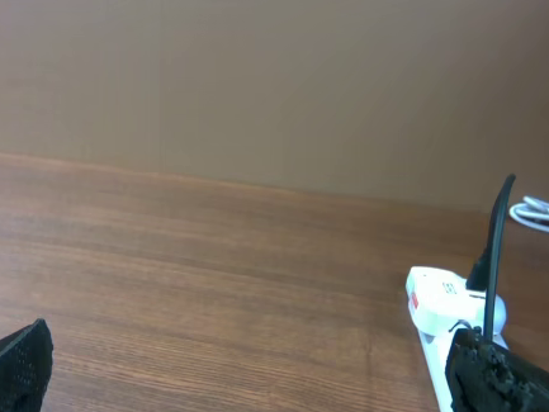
Given the point at (192, 0) and the point at (511, 378), the farther one from the lens is the point at (192, 0).
Along the camera's viewing axis, the point at (304, 123) is 0.591 metres out.
A straight line from the point at (304, 123) to the point at (113, 113) would be 0.287 metres long.
